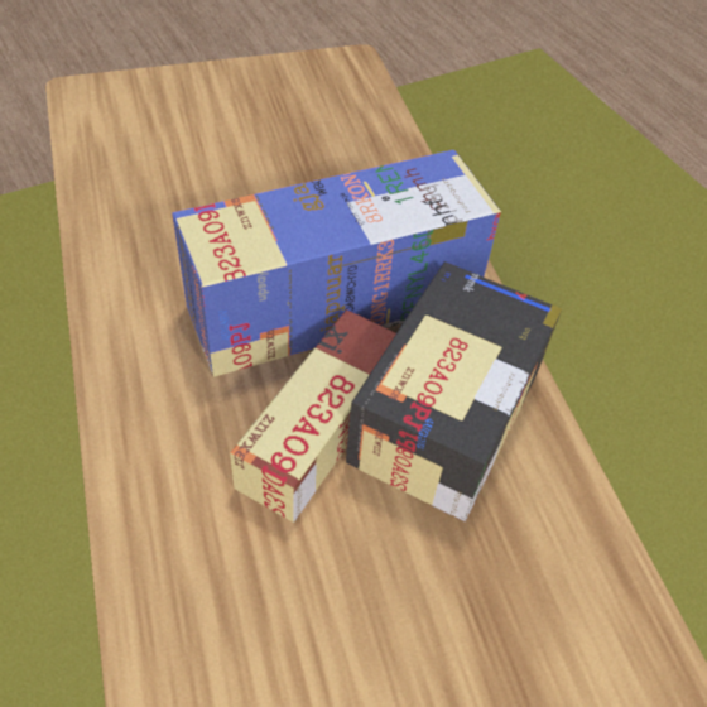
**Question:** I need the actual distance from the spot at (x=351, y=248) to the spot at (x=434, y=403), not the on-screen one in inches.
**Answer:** 3.1

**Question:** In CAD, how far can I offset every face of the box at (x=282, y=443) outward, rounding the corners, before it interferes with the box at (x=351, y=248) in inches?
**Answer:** 0.2

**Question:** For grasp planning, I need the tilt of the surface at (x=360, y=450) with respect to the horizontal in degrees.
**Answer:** 90

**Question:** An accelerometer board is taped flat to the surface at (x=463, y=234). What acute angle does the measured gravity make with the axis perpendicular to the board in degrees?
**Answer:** 90

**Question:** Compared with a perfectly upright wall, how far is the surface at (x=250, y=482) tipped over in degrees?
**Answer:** 0

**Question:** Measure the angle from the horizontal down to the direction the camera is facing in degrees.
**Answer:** 51

